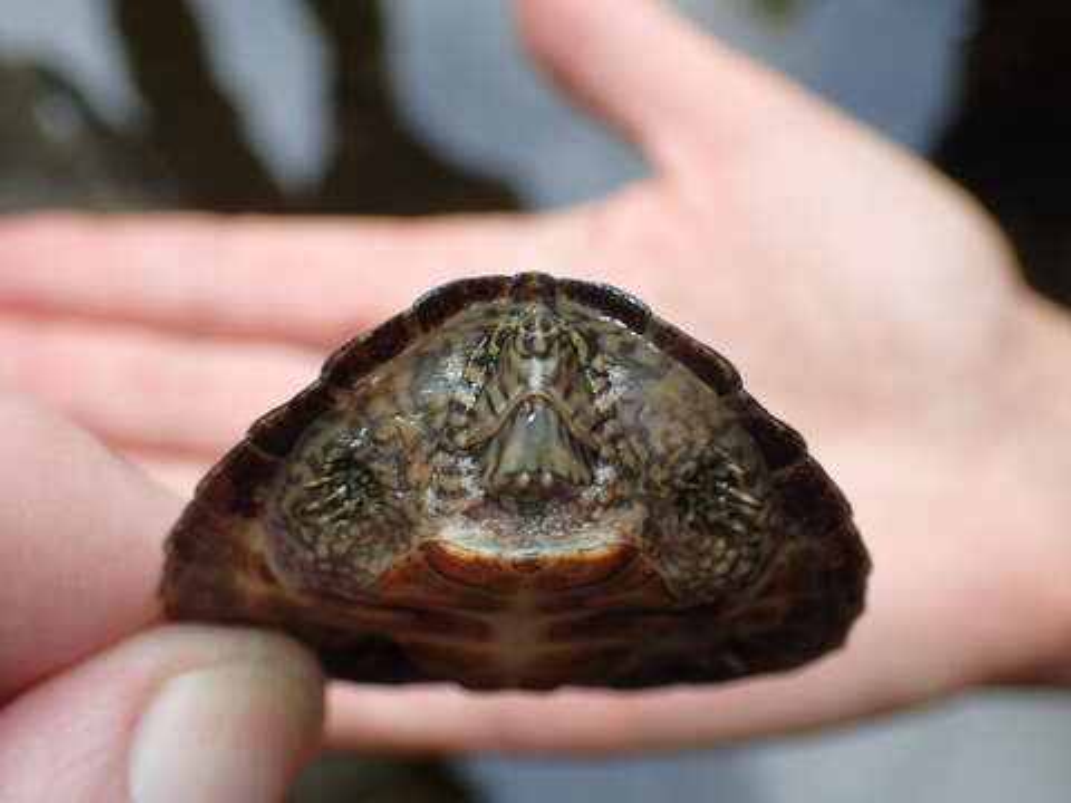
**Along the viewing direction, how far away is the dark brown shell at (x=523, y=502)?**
11.8 centimeters

